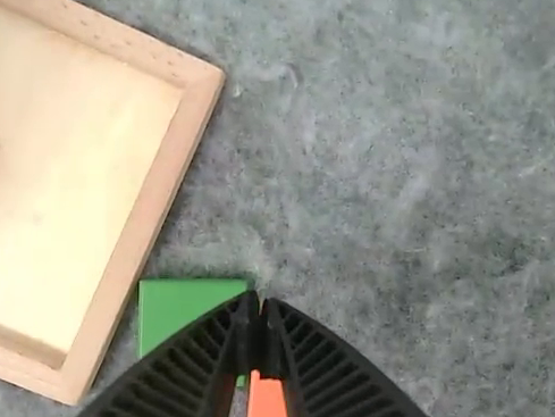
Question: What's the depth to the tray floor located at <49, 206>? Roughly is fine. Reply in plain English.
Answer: 175 mm or so.

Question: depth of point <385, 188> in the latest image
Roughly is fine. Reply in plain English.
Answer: It's about 179 mm away.

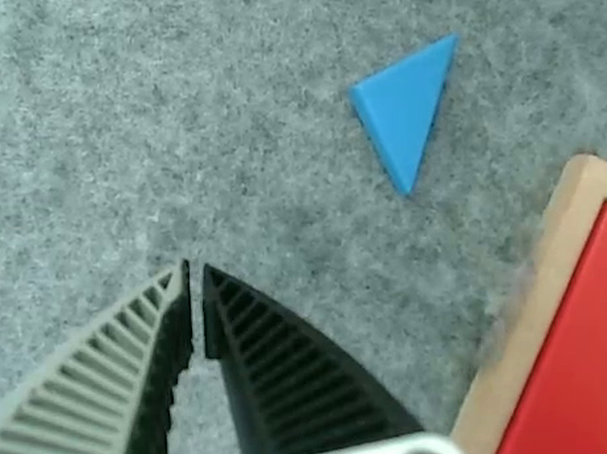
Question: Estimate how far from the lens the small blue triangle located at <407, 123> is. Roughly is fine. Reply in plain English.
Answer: Maybe 173 mm.

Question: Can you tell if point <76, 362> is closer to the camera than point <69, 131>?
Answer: yes

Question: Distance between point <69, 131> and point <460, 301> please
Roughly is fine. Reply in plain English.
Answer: Roughly 124 mm.

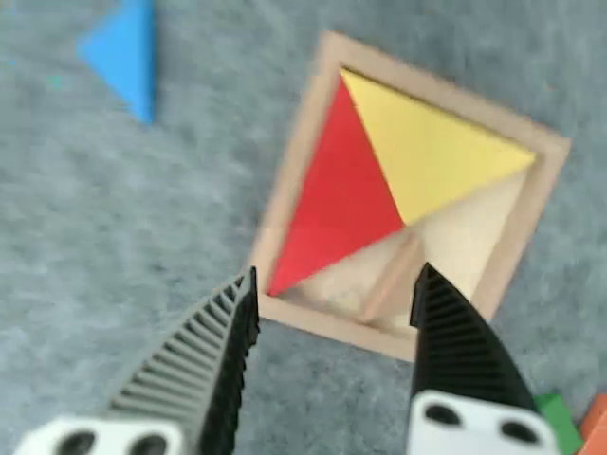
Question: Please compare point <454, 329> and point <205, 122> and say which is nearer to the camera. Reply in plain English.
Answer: Looks like point <454, 329>.

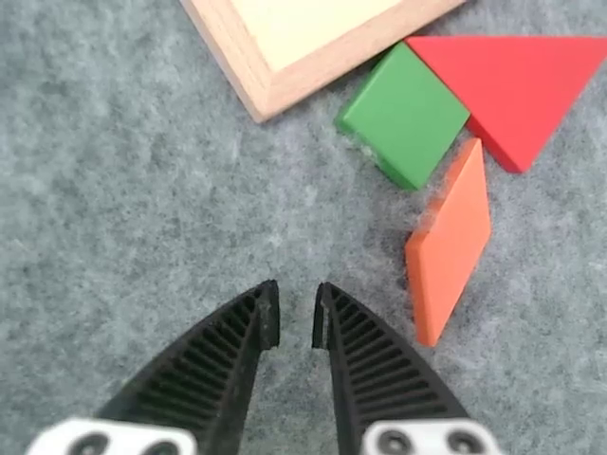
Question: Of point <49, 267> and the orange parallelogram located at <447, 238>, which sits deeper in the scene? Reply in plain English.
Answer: I think the orange parallelogram located at <447, 238>.

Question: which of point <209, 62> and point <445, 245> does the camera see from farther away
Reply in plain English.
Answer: Point <445, 245> is the farther one.

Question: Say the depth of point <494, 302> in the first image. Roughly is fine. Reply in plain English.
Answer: I'd estimate 177 mm.

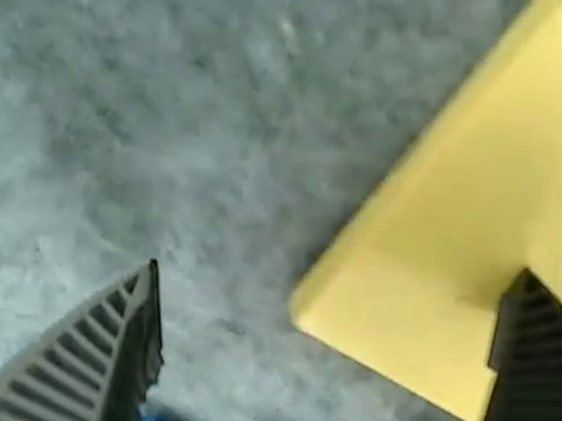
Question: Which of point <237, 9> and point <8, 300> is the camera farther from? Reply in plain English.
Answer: Point <8, 300> is the farther one.

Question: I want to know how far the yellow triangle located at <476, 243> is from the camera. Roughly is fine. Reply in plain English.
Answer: Maybe 135 mm.

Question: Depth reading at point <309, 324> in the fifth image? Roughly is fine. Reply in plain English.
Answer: The camera is 140 mm from point <309, 324> in the fifth image.

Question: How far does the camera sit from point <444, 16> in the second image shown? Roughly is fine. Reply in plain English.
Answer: Estimated at 182 mm.

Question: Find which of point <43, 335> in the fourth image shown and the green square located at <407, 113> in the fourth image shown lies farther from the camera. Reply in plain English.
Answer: Farther: the green square located at <407, 113> in the fourth image shown

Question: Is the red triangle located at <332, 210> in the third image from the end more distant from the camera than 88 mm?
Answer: yes

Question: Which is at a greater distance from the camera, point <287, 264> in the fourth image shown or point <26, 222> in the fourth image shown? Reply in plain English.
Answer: Point <287, 264> in the fourth image shown is farther.

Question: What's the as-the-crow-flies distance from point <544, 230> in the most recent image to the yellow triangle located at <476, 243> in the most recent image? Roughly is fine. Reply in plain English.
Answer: Approximately 13 mm.

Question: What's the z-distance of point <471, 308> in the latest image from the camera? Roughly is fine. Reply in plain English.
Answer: About 140 mm from the camera.

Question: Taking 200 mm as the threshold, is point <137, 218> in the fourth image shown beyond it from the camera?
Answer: no

